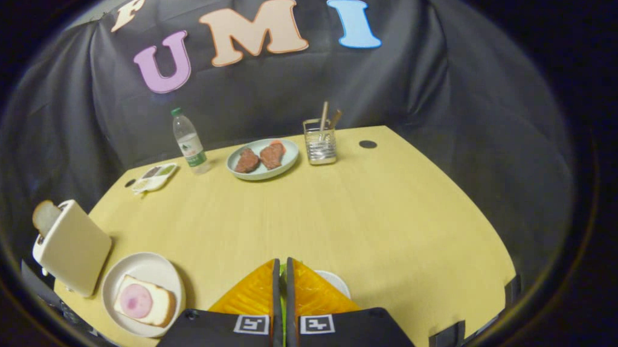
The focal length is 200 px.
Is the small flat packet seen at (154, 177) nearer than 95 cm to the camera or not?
Yep.
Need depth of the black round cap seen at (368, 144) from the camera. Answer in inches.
25.1 in.
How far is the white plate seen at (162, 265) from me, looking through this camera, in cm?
23.8 cm.
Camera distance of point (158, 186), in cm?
48.5 cm.
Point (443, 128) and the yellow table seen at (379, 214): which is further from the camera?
Point (443, 128).
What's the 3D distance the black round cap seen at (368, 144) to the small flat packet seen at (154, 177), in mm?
743 mm.
